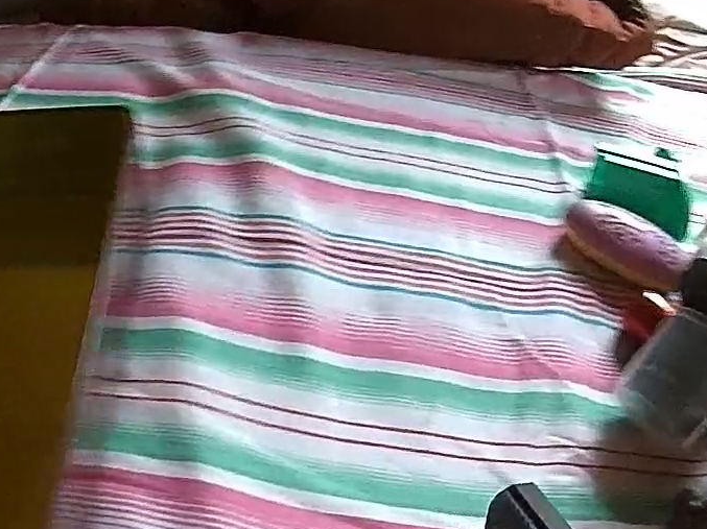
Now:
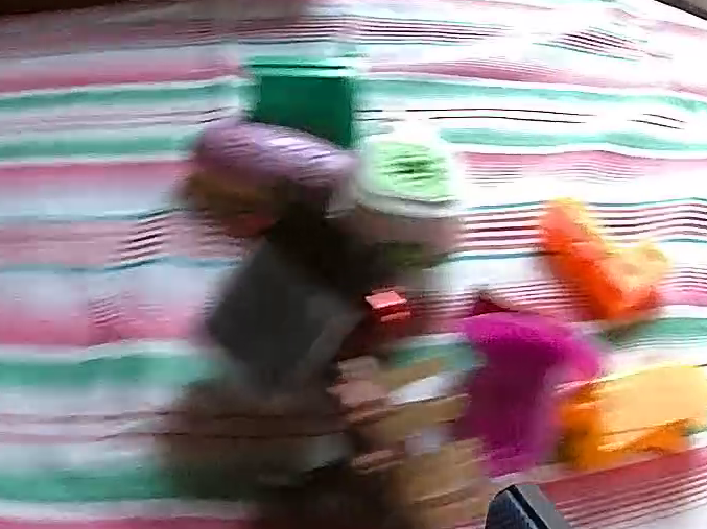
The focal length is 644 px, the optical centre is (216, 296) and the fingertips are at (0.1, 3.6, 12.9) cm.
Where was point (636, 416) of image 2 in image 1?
out of view
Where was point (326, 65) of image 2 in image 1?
[661, 165]
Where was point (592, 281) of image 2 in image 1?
out of view
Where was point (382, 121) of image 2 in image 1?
[702, 224]
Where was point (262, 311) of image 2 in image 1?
[706, 368]
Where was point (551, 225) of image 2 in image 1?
out of view
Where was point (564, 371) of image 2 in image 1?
out of view
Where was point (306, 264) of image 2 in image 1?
out of view
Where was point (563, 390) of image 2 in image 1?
out of view
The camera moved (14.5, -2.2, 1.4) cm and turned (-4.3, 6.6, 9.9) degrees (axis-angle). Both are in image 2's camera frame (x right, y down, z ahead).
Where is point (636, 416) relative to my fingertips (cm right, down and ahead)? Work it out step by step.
Match in image 1: out of view, so can't triangulate
Depth by eye: about 18.5 cm
Right of the camera: about 14.5 cm
Down from the camera: about 4.2 cm
Offset = (right, down, depth) - fingertips = (14.5, 4.2, 18.5) - (0.1, 3.6, 12.9) = (14.4, 0.6, 5.6) cm
Between the fingers? no
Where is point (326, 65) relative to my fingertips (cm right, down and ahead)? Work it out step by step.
Match in image 1: (661, 165)
Lens distortion: too large to triangulate
Depth by eye: about 30.0 cm
Right of the camera: about 5.4 cm
Down from the camera: about -11.4 cm
Offset = (right, down, depth) - fingertips = (5.4, -11.4, 30.0) - (0.1, 3.6, 12.9) = (5.3, -15.0, 17.1) cm
Between the fingers? no
